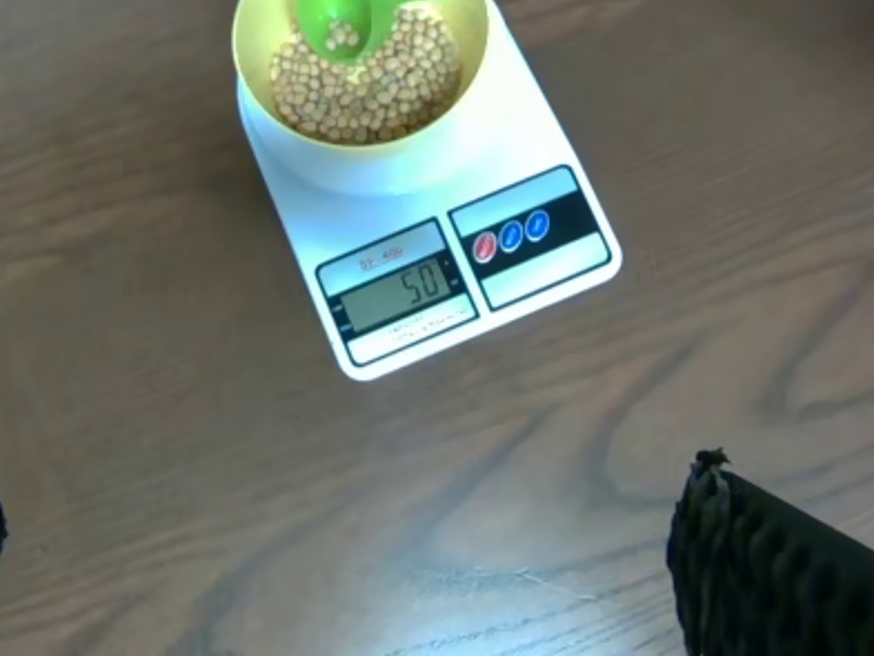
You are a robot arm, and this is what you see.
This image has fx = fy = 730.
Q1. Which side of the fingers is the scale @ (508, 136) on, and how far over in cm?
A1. Right 8.6 centimeters

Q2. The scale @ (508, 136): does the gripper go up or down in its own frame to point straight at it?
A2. Down

